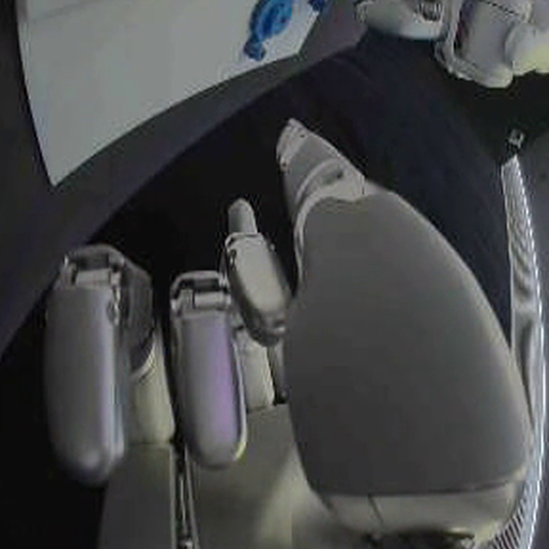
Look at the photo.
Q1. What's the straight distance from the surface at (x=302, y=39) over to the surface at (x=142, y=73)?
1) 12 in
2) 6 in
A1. 1) 12 in

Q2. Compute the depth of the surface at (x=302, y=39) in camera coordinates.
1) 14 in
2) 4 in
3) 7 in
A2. 1) 14 in

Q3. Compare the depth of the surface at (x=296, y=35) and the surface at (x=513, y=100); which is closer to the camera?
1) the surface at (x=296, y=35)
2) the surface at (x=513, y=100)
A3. 1) the surface at (x=296, y=35)

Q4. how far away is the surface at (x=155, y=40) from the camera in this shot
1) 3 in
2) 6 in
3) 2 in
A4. 2) 6 in

